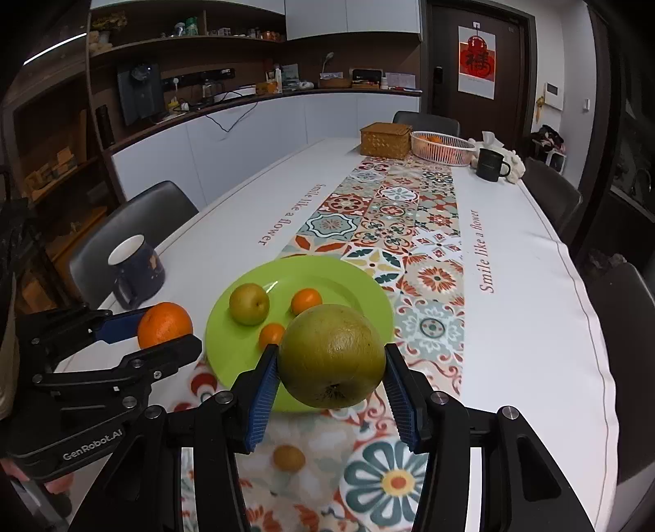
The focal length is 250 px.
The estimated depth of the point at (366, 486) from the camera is 16.4cm.
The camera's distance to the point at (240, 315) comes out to 27.0cm.
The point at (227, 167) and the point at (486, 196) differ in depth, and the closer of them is the point at (486, 196).
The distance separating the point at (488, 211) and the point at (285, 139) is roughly 150.7cm.
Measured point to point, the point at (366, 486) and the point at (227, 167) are 139.1cm apart.
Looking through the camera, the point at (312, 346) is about 9.9cm away.
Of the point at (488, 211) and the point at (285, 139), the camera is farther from the point at (285, 139).
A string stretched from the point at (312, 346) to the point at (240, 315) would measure 19.6cm.
